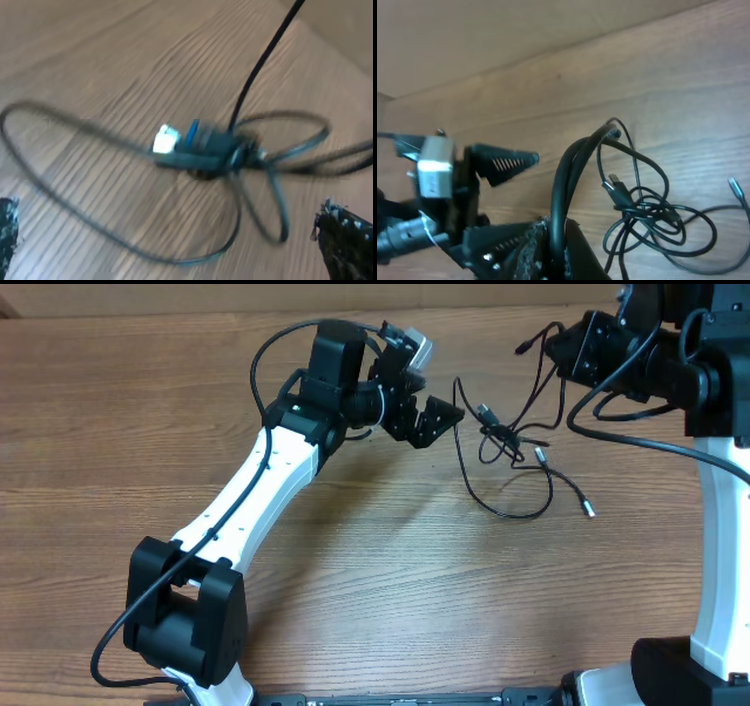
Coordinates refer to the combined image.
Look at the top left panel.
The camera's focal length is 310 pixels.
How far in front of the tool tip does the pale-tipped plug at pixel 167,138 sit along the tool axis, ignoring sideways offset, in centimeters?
25.9

